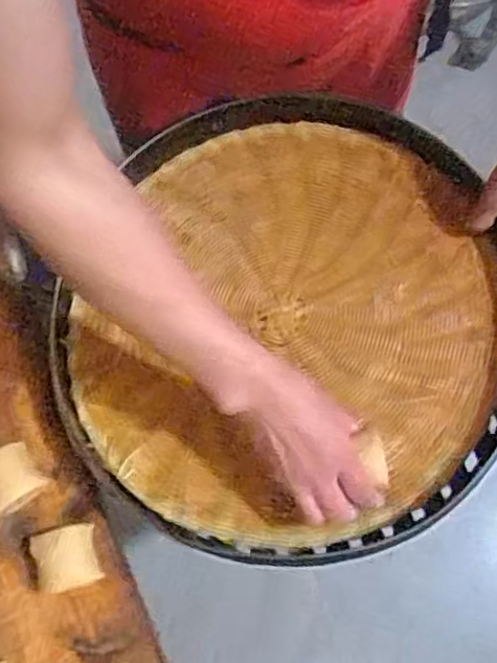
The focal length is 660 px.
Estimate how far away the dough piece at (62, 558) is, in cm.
61.6
